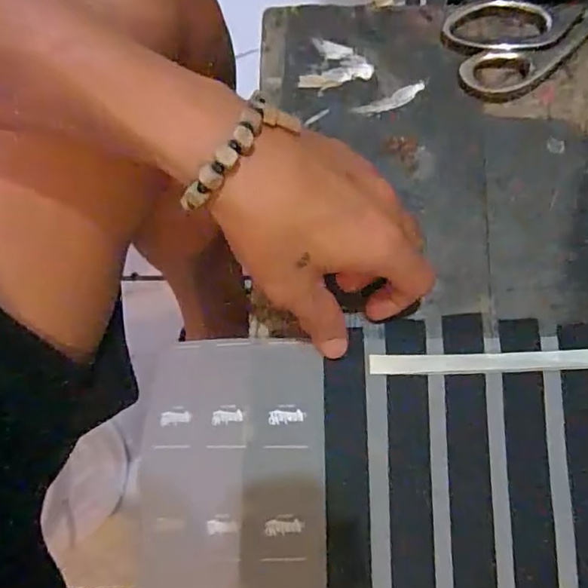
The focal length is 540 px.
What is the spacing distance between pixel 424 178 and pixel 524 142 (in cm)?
7.4

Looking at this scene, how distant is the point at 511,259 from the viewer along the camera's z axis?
33.7 cm

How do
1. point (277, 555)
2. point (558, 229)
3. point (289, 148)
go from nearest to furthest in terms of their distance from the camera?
point (289, 148), point (277, 555), point (558, 229)

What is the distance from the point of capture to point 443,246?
34.3 cm

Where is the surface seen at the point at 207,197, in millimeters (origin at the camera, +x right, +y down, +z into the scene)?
(-34, -40, 236)

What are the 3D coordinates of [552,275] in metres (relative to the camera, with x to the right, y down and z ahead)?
(0.169, -0.012, 0.328)

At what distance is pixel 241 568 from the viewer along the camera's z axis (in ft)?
0.993

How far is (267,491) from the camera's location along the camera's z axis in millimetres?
309

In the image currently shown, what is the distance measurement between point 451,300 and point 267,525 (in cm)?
17.4

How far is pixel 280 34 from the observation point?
1.288ft

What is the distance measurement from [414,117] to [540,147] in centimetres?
8.8

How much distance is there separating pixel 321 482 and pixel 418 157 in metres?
0.219

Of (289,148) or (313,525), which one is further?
(313,525)

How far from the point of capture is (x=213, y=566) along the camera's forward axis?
307 millimetres

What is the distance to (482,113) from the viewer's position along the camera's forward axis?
361 millimetres

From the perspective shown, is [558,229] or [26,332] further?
[26,332]

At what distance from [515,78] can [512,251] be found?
120 millimetres

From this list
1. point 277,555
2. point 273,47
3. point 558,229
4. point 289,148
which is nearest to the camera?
point 289,148

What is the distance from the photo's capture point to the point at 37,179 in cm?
35.4

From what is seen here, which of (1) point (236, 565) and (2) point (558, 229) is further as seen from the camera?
(2) point (558, 229)

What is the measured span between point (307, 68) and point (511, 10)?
147 mm

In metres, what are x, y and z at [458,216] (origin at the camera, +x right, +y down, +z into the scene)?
(0.111, -0.051, 0.349)

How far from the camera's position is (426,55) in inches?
14.66
